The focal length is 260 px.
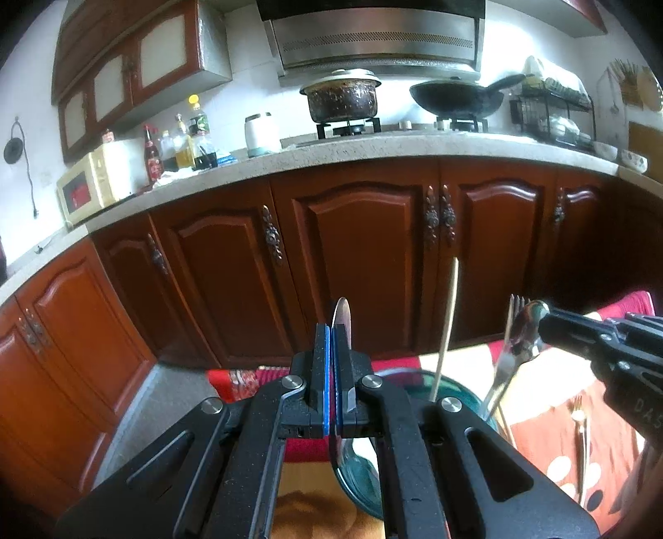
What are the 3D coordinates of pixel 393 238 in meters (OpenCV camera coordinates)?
(0.163, -0.082, 0.616)

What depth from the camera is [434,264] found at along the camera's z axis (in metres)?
0.64

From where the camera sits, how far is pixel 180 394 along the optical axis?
0.90 metres

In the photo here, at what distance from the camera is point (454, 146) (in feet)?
1.54

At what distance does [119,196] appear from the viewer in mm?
803

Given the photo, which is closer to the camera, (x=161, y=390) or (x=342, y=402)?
(x=342, y=402)

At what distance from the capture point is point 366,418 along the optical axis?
68 mm

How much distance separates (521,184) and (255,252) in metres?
0.74

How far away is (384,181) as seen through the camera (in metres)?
0.55

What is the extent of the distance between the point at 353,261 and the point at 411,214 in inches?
7.51

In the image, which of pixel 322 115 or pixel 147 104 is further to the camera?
pixel 147 104

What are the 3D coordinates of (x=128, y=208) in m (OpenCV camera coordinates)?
(-0.619, -0.196, 0.598)

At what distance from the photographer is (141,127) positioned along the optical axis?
3.098 ft

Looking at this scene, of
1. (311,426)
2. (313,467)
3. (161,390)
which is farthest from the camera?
(161,390)

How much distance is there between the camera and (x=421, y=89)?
2.023ft

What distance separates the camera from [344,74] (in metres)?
0.55

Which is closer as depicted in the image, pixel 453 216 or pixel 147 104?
pixel 453 216

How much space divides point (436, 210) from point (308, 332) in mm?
518

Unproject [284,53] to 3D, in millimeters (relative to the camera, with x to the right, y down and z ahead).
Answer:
(-174, -870, 732)

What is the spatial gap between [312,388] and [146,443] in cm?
113.4

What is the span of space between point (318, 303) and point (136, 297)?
713mm

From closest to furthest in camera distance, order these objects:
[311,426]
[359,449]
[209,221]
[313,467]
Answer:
[311,426], [359,449], [313,467], [209,221]

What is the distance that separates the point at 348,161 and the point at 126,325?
41.67 inches
